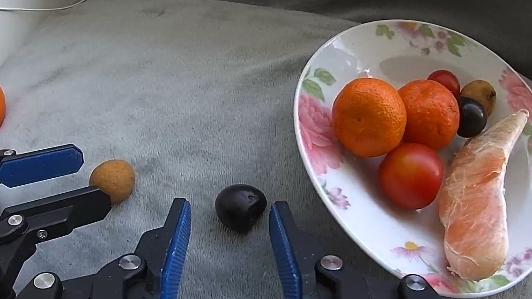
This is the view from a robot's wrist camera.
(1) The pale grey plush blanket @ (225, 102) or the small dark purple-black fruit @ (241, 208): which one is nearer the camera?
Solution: The small dark purple-black fruit sits closer.
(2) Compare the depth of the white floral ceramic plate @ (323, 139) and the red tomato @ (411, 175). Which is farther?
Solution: It would be the white floral ceramic plate.
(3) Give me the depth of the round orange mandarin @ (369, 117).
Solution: Looks like 11.4 cm.
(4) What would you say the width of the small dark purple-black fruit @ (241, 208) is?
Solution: Somewhere near 2.2 cm.
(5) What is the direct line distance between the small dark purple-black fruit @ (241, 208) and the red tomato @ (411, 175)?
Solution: Around 7.9 cm, point to point.
